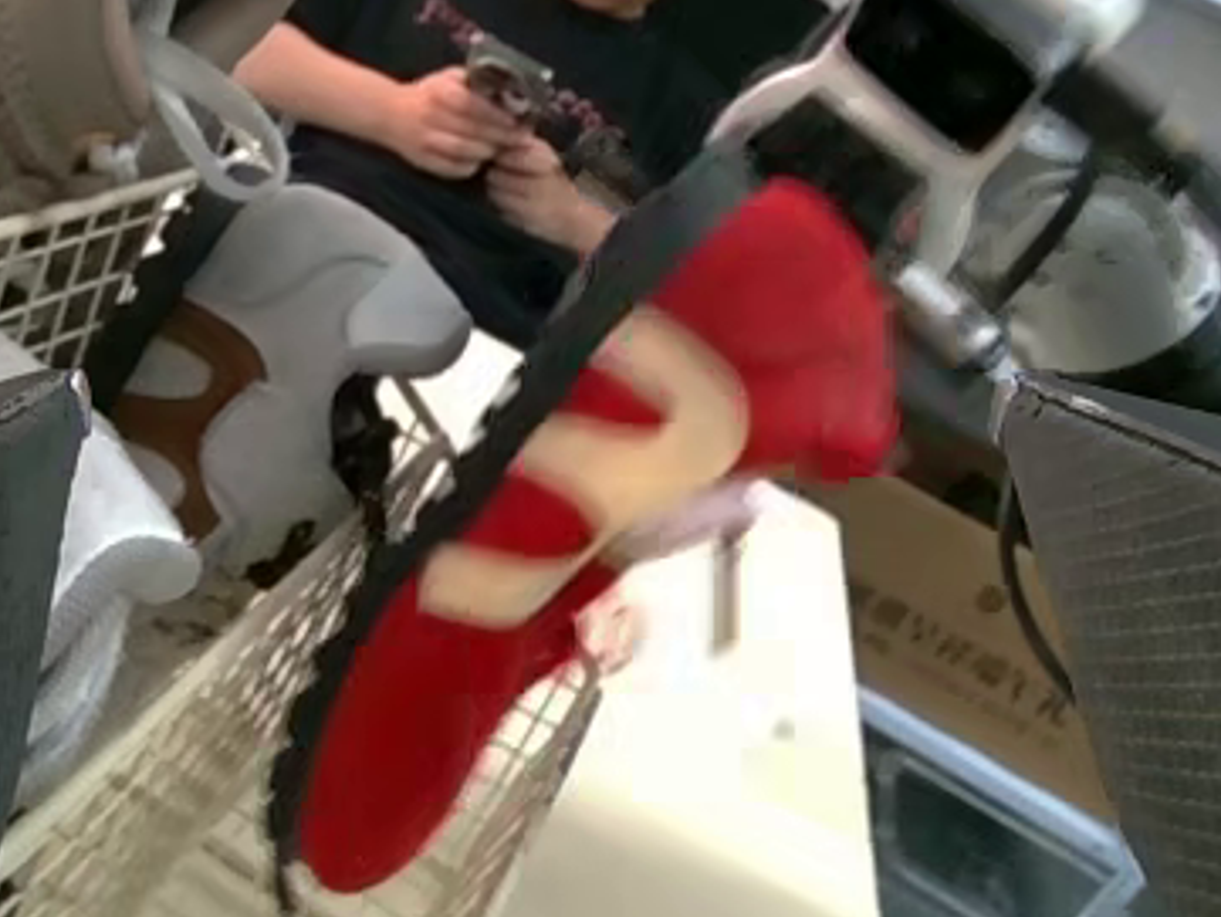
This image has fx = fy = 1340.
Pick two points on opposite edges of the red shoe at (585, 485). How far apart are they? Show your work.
True size ≈ 14.5 cm
Edge pixels: (291, 734), (865, 250)
Apparent size = √((865 - 291)² + (734 - 250)²) = 751 px
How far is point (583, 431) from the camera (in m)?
0.235
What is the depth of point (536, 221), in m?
1.204
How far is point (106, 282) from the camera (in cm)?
29.4
